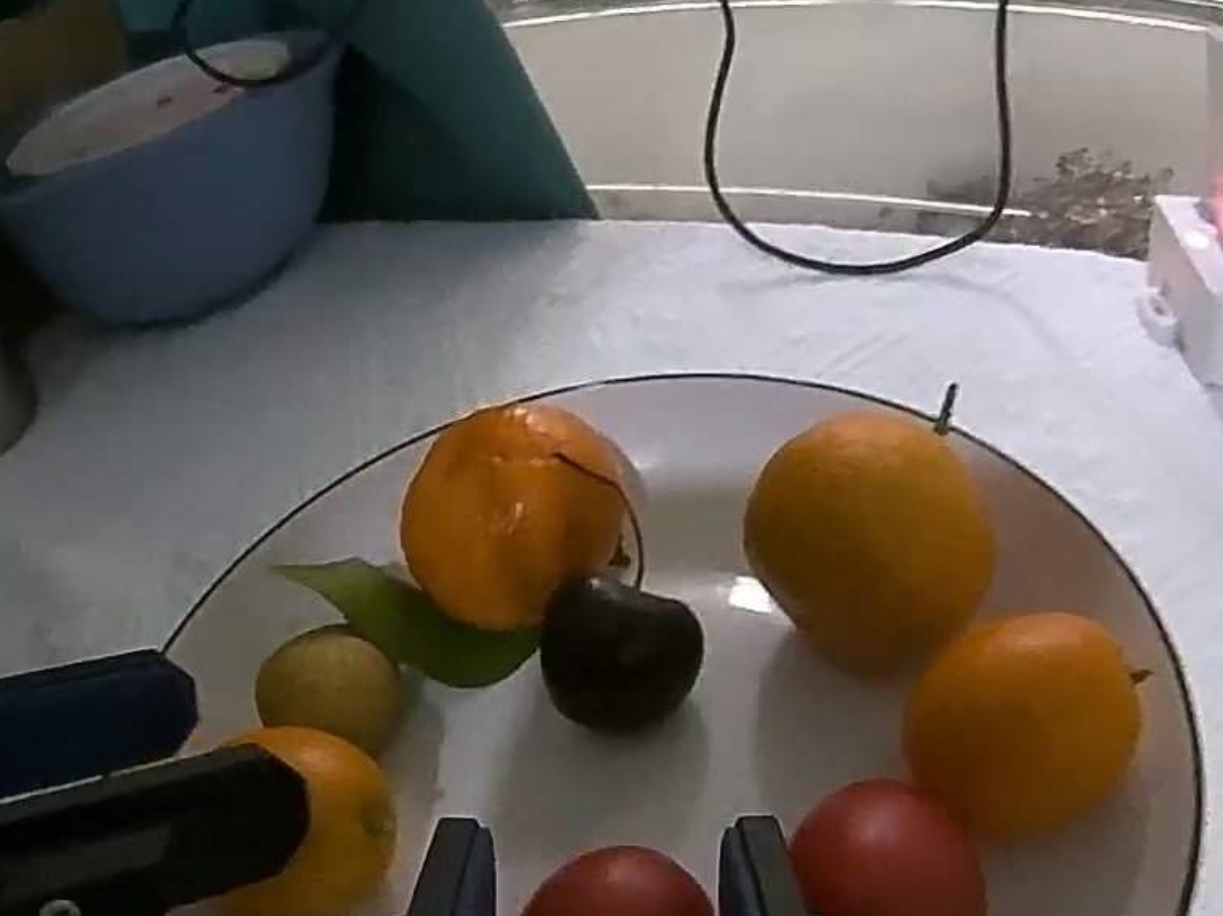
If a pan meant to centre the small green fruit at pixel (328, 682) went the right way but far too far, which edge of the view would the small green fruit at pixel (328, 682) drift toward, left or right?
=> right
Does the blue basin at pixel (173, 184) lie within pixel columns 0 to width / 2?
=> yes
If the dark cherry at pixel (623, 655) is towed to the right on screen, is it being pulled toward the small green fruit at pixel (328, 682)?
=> no
